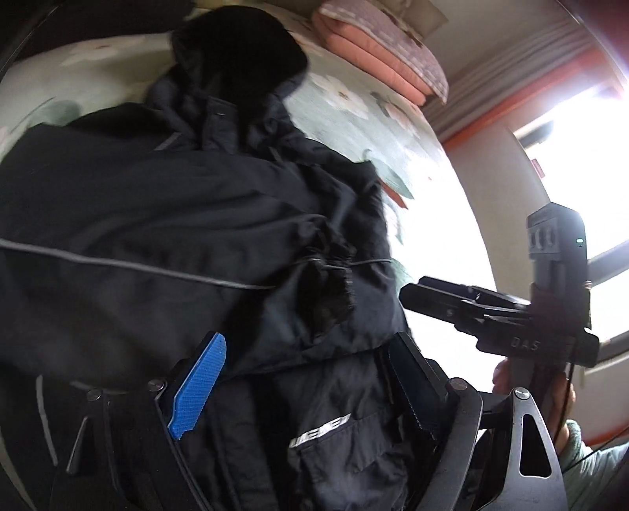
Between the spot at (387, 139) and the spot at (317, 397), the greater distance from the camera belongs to the spot at (387, 139).
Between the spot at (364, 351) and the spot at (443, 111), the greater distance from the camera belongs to the spot at (443, 111).
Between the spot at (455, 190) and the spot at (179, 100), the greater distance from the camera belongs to the spot at (455, 190).
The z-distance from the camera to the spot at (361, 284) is 26.0 cm.
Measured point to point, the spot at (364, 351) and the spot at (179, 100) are 34.6 cm apart.
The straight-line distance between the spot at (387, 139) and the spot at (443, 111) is 124.0 cm.
